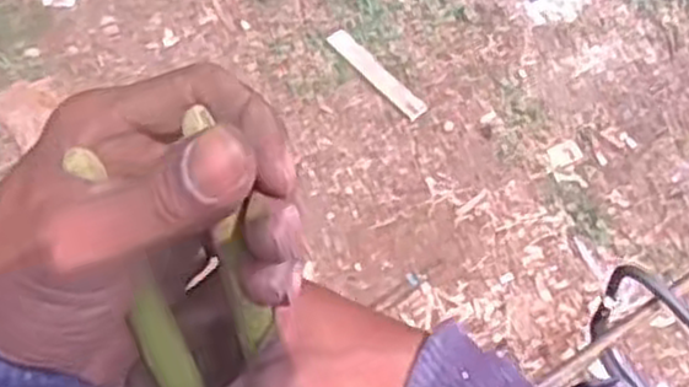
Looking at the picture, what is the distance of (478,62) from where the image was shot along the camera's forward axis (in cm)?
178.2

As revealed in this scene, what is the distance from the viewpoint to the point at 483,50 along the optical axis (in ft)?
5.90

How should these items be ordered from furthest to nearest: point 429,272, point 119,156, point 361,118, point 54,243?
point 361,118
point 429,272
point 119,156
point 54,243

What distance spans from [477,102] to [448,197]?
212 millimetres

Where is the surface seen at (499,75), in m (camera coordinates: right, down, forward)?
(0.293, -0.223, 1.761)

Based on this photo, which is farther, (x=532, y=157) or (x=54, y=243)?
(x=532, y=157)

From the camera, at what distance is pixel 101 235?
0.24 metres

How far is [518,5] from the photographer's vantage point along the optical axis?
187.3 cm

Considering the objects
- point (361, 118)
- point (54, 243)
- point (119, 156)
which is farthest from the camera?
point (361, 118)

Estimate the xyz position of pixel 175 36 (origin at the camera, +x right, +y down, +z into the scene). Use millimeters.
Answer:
(-321, -298, 1782)

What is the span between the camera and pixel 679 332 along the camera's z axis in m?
1.51

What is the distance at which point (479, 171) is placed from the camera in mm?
1654

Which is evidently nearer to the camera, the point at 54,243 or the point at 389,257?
the point at 54,243

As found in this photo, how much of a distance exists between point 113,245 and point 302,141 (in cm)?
145.6

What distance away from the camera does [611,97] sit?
5.747 ft

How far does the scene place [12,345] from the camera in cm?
25.7

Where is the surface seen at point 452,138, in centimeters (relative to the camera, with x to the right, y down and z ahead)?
(19.5, -10.0, 168.6)

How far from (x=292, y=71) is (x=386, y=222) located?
364mm

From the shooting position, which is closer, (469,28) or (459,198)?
(459,198)

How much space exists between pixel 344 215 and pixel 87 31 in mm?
638

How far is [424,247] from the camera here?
157.4cm

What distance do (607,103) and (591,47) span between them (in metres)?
0.14

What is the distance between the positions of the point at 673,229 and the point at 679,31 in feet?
1.61
